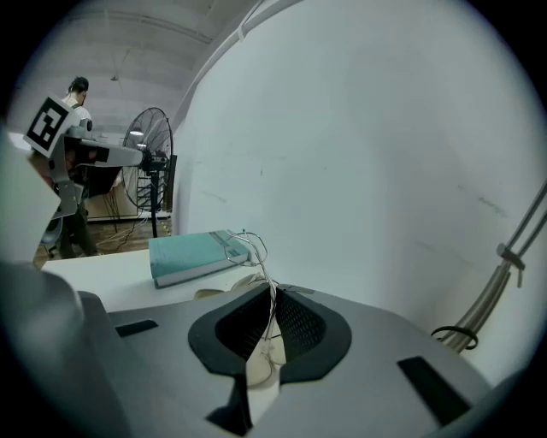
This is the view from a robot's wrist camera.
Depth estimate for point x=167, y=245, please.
27.5 centimeters

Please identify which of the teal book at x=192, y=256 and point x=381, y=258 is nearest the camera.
point x=381, y=258

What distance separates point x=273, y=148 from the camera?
29.4 centimeters

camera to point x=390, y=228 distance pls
15.5 centimeters

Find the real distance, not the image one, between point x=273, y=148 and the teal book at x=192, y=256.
32.5 centimeters

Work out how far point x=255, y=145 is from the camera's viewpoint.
33.7 centimeters

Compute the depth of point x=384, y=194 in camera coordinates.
15.9 centimeters

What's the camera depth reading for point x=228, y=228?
43.4 centimeters

